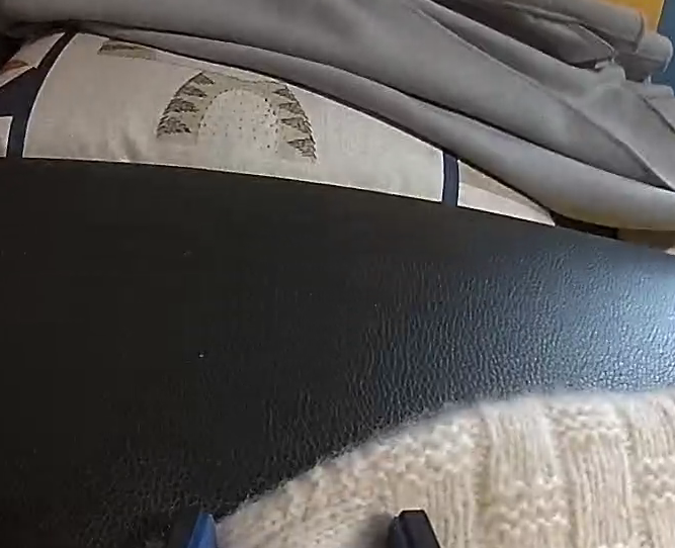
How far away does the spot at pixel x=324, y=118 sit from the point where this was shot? 459 mm.
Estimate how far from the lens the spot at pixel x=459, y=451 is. 123 mm.
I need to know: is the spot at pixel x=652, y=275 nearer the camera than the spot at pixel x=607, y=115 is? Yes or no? Yes.
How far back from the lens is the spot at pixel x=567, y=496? 119 mm.
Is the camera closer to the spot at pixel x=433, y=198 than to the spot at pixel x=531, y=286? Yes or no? No.
